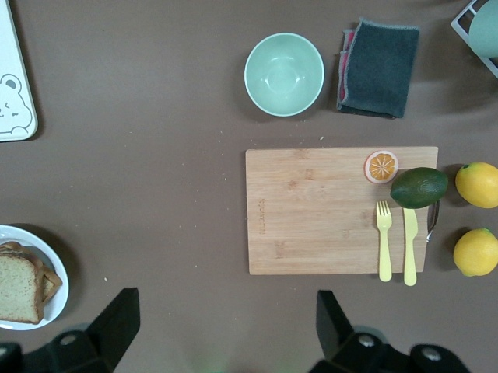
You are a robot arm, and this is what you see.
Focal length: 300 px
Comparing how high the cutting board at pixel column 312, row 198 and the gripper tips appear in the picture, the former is higher.
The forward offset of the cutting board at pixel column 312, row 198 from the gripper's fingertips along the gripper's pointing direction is 37 centimetres.
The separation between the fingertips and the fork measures 44 centimetres.
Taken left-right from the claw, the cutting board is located 12 centimetres to the right.
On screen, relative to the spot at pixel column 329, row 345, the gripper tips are higher.
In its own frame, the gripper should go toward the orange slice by 24 centimetres to the right and 6 centimetres up.
